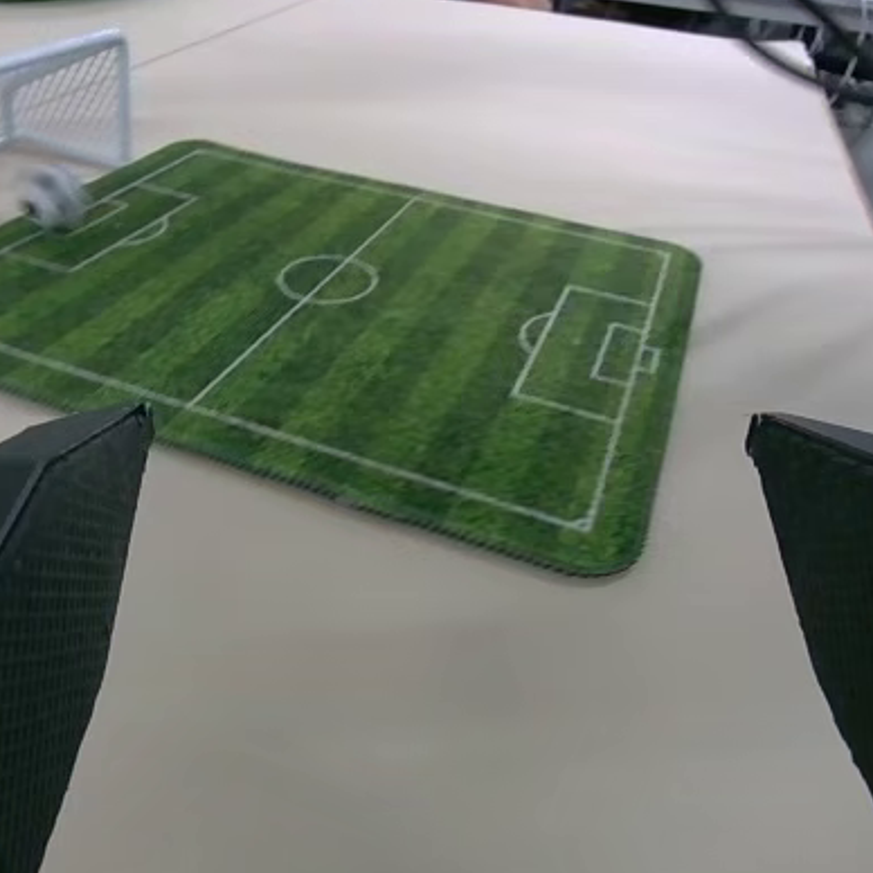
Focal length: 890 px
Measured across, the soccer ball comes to 2.2cm.
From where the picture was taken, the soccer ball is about 31.3cm away.
